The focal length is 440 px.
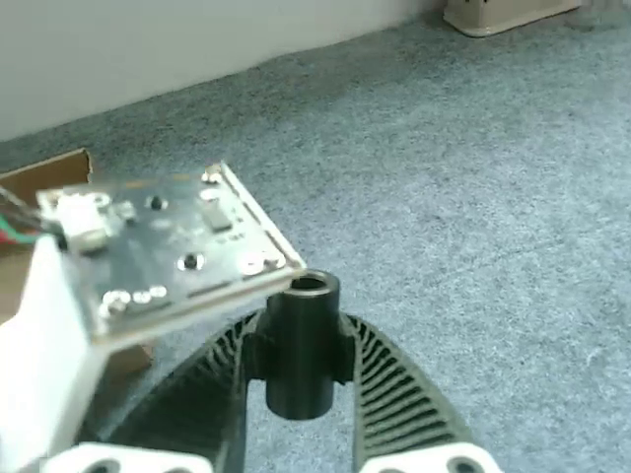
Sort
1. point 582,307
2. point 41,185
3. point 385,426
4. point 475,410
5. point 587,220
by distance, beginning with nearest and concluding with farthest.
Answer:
1. point 385,426
2. point 475,410
3. point 582,307
4. point 587,220
5. point 41,185

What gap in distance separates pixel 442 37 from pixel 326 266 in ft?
1.001

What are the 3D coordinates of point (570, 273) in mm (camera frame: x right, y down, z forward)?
(139, 21, 254)

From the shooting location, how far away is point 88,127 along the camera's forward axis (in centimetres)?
41.3

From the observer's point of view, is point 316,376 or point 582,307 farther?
point 582,307

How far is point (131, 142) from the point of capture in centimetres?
39.1

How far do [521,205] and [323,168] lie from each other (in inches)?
5.58

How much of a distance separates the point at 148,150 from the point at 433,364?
292 mm

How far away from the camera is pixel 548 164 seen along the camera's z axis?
1.035 feet

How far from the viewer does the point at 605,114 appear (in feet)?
1.129

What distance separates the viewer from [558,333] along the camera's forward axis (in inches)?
9.12

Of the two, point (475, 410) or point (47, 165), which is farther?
point (47, 165)

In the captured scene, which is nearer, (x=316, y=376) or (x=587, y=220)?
(x=316, y=376)

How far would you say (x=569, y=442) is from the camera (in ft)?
0.646

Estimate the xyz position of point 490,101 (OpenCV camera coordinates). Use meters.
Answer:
(0.137, -0.114, 0.372)

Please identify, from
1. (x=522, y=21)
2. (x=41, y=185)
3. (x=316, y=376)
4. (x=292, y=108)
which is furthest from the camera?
(x=522, y=21)

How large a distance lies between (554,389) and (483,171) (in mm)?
158

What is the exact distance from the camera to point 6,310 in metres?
0.279

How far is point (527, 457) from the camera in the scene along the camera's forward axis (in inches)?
7.68

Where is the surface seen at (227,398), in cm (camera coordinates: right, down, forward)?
(-2.0, 3.2, 8.9)

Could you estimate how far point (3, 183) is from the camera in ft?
0.957

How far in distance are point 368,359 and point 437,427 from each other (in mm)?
25

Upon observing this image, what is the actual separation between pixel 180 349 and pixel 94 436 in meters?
0.057
